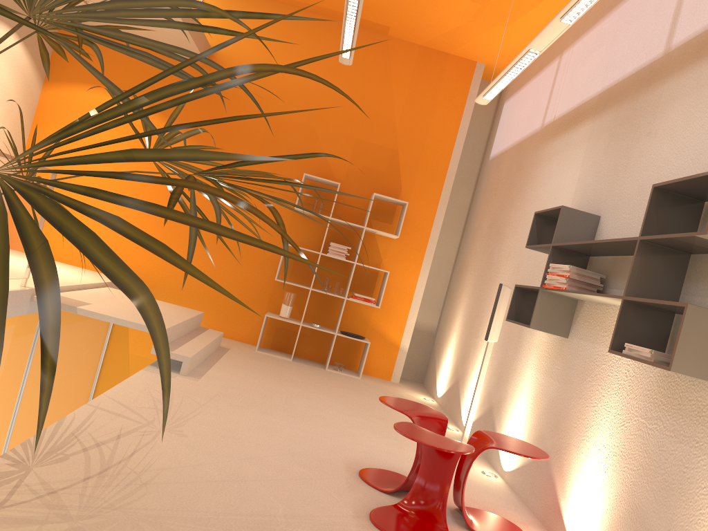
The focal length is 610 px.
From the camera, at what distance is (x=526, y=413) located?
4.13 m

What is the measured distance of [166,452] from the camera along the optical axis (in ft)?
9.96

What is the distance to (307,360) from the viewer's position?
22.8 ft

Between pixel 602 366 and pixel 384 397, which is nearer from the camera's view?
pixel 602 366

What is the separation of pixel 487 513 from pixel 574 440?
629 millimetres

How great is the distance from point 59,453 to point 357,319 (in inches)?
181

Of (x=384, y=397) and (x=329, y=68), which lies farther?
(x=329, y=68)

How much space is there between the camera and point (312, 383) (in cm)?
574

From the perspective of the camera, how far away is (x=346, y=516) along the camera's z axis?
285 centimetres

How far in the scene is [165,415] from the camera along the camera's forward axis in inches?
24.8

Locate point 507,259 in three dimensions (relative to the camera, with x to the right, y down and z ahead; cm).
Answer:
(137, -5, 545)

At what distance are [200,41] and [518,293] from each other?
4398mm

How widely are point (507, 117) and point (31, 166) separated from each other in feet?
21.2

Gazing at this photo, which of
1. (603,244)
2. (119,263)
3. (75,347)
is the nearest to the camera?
(119,263)

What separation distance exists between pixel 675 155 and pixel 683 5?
1.02m

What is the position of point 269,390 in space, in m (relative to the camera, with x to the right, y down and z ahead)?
(-0.68, 1.01, 4.99)

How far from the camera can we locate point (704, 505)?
228cm

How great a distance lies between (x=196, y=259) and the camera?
6956 millimetres

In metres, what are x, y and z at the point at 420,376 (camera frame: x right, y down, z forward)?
(0.82, 1.38, 7.62)

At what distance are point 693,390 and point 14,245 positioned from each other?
13.6ft

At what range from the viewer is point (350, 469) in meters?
3.55

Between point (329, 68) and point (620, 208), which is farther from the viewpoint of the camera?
point (329, 68)

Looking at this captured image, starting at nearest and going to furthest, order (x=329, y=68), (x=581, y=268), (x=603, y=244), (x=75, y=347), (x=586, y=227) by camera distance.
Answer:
(x=603, y=244) < (x=581, y=268) < (x=586, y=227) < (x=75, y=347) < (x=329, y=68)
